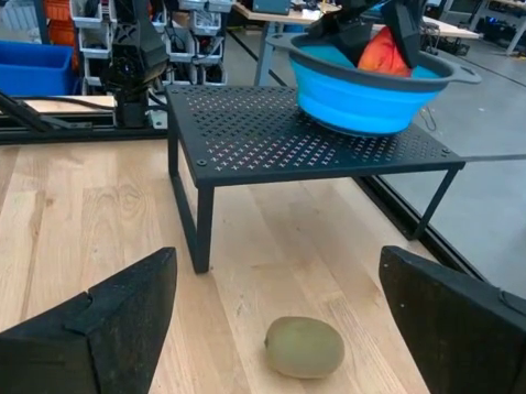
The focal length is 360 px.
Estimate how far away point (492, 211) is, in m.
2.19
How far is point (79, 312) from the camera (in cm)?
6.5
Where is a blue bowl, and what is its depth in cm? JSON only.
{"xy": [364, 102], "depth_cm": 36.4}
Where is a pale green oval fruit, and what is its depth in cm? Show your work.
Pixel: (303, 341)
Edges: (266, 347), (343, 347)
Size in the image = 343 - 266 = 77 px
Real size ≈ 6.8 cm
Depth = focal length × real size / size in the image = 360 × 6.8 / 77 = 31.8 cm
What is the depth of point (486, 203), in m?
2.26
